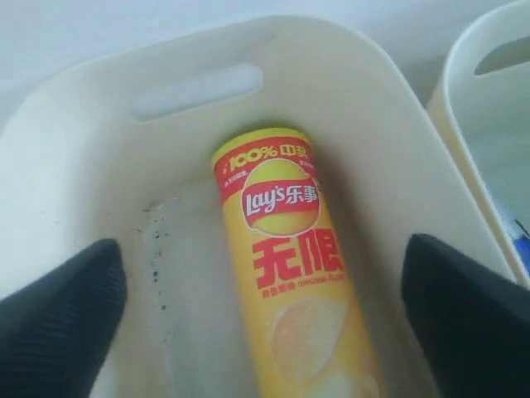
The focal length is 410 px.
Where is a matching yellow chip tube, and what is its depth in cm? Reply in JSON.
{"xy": [310, 339], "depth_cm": 20.3}
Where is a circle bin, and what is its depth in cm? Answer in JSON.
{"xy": [477, 108], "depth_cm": 26.3}
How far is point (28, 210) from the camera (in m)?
0.19
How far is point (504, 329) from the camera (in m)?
0.07
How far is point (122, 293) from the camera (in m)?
0.09
